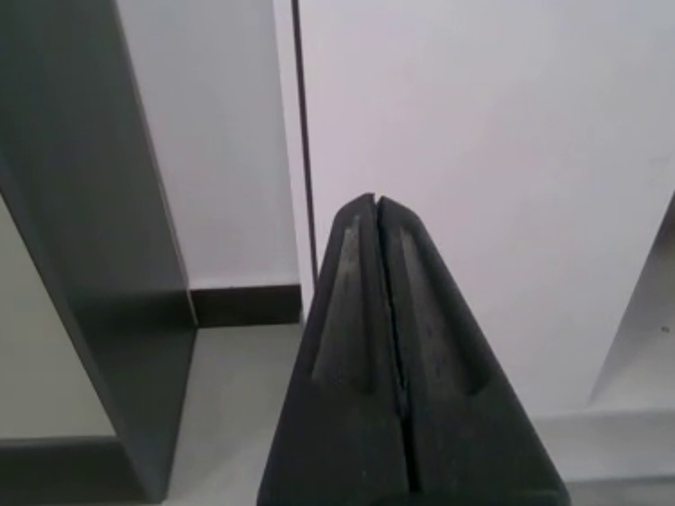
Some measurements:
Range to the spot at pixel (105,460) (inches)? 27.9
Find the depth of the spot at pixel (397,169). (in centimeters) 42.9
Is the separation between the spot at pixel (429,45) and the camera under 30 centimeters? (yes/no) No
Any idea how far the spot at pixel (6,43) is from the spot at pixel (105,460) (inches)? 19.5
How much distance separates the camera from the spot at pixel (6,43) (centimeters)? 41.0
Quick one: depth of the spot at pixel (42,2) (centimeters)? 46.2
